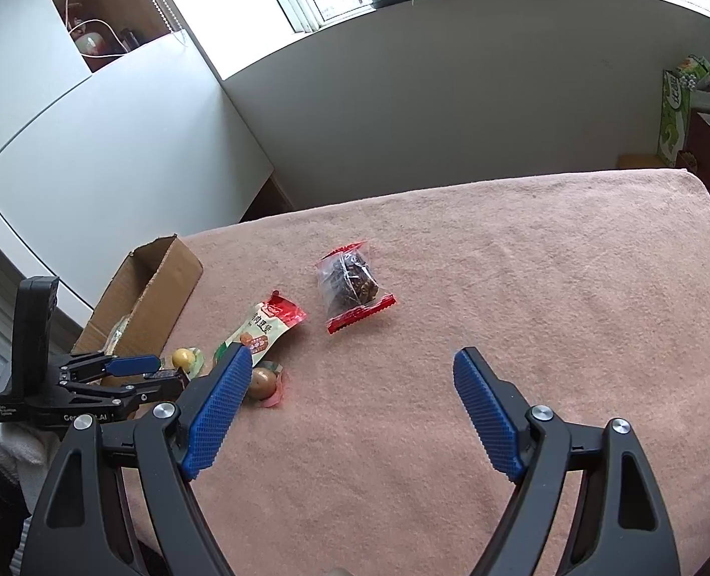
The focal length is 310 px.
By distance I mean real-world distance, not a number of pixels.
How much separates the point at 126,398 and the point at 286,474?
0.124 metres

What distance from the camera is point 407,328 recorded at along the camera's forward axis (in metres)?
0.219

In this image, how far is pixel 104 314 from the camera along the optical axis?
0.362 metres

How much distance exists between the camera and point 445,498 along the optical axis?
13.7cm

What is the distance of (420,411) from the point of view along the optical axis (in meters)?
0.179

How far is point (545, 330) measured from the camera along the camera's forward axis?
17.3 cm

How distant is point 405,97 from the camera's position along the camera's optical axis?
1.909ft

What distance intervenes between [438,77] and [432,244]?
497 mm

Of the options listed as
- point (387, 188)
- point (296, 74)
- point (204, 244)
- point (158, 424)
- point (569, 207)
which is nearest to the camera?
point (158, 424)

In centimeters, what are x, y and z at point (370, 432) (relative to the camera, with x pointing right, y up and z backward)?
(1.0, -9.2, -18.1)

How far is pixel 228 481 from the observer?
18.7 cm

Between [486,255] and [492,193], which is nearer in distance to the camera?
[486,255]

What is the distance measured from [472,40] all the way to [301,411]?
679mm

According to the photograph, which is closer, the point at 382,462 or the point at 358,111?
the point at 382,462

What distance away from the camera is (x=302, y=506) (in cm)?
16.1

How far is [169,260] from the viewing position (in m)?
0.330

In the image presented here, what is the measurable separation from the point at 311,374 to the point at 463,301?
0.125 metres

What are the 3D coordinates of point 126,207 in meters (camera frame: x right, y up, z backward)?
(-0.428, 0.142, -0.446)

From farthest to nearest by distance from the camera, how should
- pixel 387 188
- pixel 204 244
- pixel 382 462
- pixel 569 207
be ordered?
pixel 387 188 → pixel 204 244 → pixel 569 207 → pixel 382 462

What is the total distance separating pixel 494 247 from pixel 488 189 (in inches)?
2.98

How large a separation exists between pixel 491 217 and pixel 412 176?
1.805ft

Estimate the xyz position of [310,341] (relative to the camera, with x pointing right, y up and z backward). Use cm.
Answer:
(-3.6, -4.4, -24.7)

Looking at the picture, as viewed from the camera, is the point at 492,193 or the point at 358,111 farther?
the point at 358,111
